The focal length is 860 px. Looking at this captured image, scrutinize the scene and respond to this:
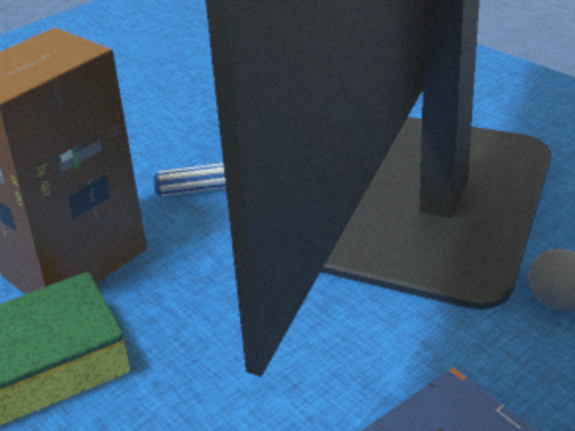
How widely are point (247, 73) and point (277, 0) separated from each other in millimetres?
36

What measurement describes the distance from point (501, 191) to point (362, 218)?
11.3cm

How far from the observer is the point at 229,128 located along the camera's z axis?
0.331 meters

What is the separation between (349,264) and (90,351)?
196mm

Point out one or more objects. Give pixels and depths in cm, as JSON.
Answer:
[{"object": "screwdriver", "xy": [190, 180], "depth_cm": 71.4}, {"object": "box", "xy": [51, 158], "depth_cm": 55.8}]

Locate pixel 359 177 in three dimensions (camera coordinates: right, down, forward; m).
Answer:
(0.041, -0.022, 0.505)

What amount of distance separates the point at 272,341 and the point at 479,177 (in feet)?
1.132

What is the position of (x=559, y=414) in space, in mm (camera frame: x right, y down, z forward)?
(156, 113, 533)

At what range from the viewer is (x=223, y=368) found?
1.868ft

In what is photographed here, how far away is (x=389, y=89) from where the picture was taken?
1.744ft

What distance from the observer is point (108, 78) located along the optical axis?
57.0cm

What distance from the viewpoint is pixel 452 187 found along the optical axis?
25.60 inches

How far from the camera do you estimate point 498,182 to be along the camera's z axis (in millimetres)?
702

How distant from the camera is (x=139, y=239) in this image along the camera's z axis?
65.7cm

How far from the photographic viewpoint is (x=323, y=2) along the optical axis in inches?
15.42
